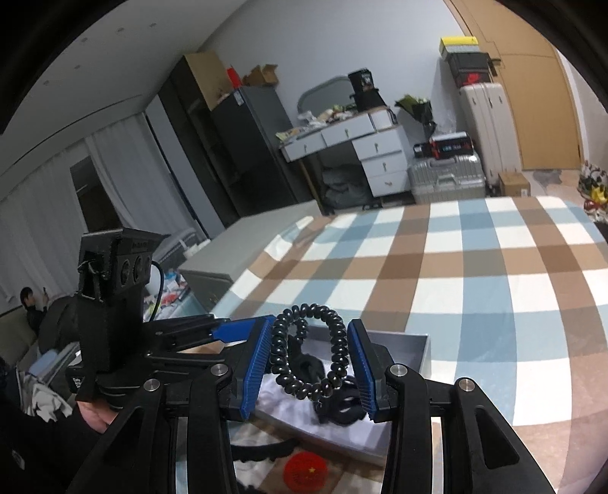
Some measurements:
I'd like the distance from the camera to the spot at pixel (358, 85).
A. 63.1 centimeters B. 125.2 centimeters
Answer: B
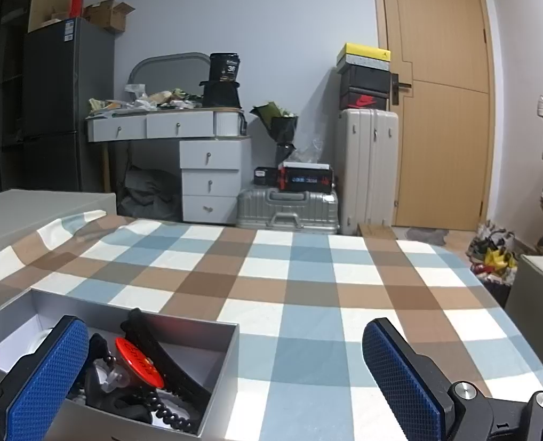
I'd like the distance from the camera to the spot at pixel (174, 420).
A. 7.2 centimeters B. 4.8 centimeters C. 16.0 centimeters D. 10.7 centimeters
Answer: C
